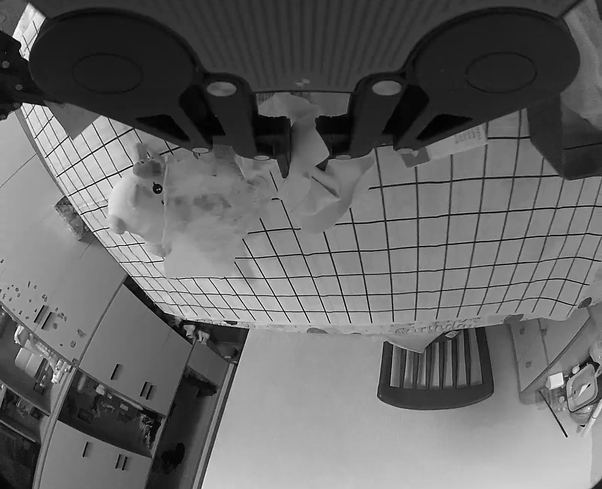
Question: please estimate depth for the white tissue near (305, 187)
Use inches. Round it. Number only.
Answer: 5

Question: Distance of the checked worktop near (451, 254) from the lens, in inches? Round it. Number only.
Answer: 13

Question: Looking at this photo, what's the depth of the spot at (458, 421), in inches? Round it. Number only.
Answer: 30

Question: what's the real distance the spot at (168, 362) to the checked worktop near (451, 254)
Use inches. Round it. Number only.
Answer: 102

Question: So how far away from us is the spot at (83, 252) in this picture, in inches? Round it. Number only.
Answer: 63

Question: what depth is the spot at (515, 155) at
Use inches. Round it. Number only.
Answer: 9

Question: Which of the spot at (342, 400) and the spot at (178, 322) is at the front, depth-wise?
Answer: spot at (342, 400)

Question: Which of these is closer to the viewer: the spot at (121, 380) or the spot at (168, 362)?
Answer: spot at (121, 380)

